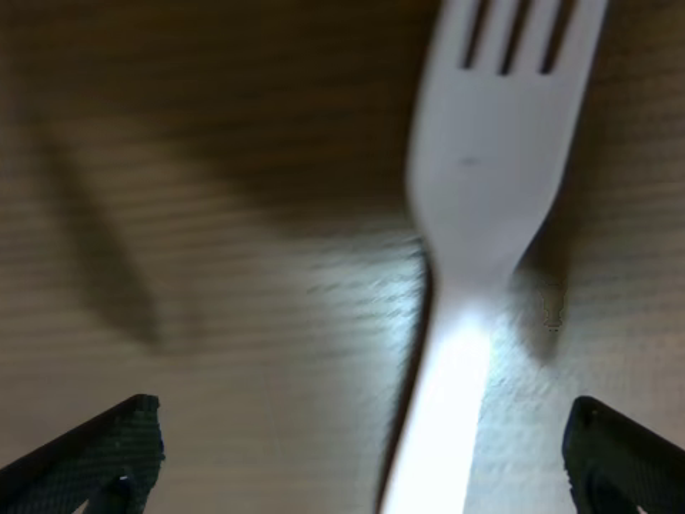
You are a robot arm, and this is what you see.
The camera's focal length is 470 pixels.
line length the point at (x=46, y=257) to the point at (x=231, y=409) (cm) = 5.3
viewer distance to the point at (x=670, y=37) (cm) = 7.0
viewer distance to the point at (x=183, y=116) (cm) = 8.0
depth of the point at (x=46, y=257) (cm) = 9.5
